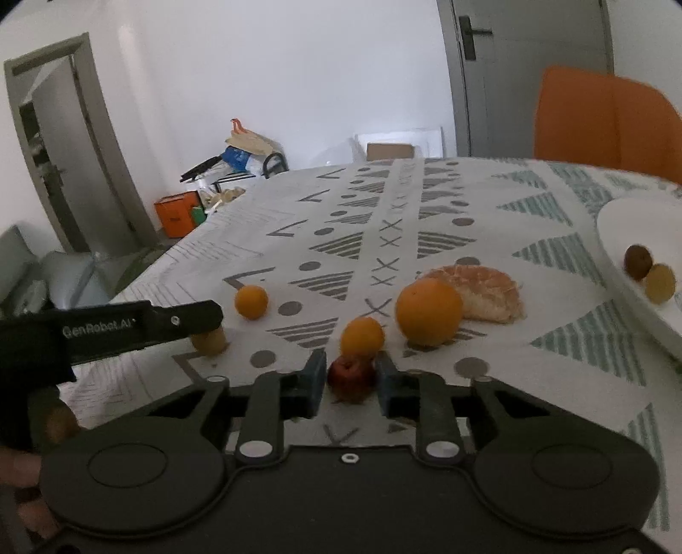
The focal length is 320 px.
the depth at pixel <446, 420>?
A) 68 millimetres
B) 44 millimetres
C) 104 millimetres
A)
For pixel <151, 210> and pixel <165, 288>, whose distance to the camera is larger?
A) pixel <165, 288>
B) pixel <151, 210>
B)
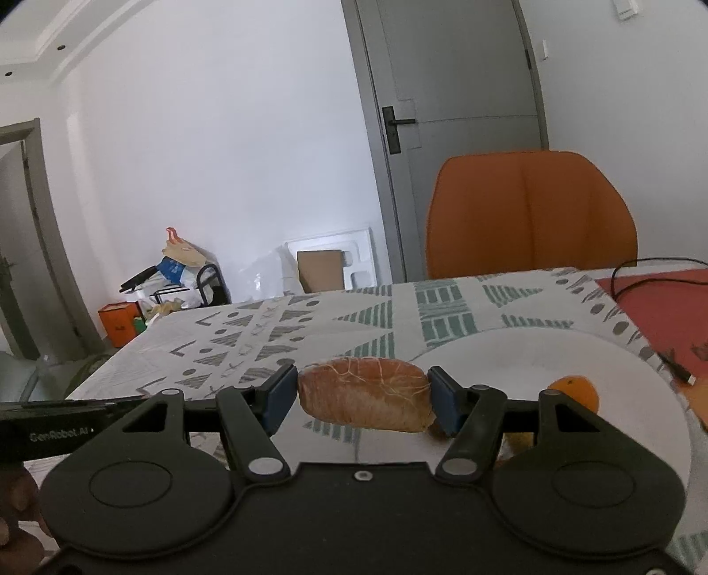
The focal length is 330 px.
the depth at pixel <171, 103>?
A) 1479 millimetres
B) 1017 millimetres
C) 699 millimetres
A)
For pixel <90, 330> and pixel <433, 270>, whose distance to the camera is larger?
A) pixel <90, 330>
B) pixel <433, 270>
A)
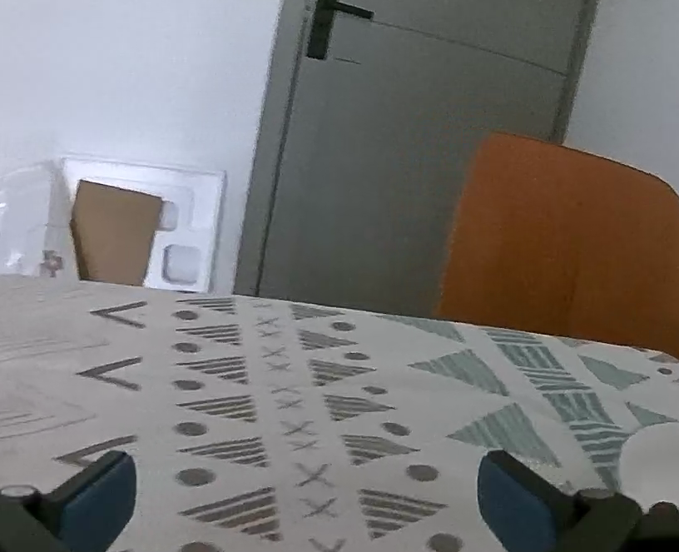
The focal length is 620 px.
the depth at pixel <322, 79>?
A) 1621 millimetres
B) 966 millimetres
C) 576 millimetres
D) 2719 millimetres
A)
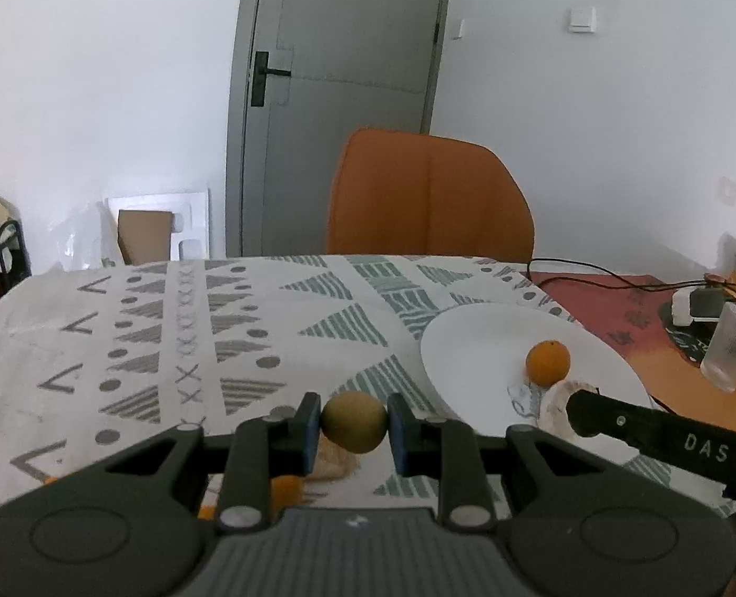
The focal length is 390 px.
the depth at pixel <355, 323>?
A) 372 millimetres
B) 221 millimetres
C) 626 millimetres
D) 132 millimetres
A)
